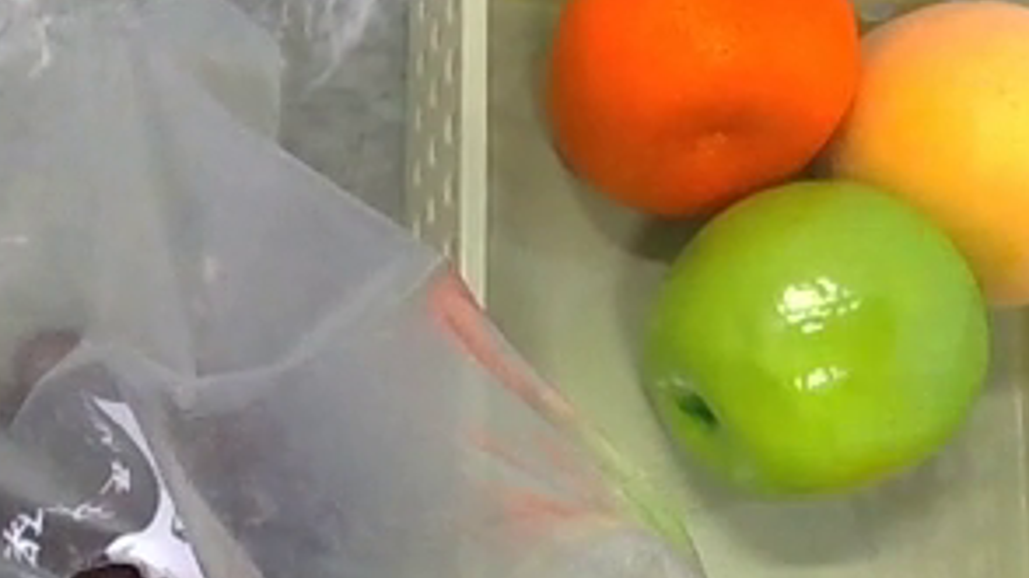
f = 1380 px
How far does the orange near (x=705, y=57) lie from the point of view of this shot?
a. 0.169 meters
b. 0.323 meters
b
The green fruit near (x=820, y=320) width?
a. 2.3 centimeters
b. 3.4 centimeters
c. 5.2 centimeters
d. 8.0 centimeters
d
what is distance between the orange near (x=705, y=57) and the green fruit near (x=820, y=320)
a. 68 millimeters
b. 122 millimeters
a
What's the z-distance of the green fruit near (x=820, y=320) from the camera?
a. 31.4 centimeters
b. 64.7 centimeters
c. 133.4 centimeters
a
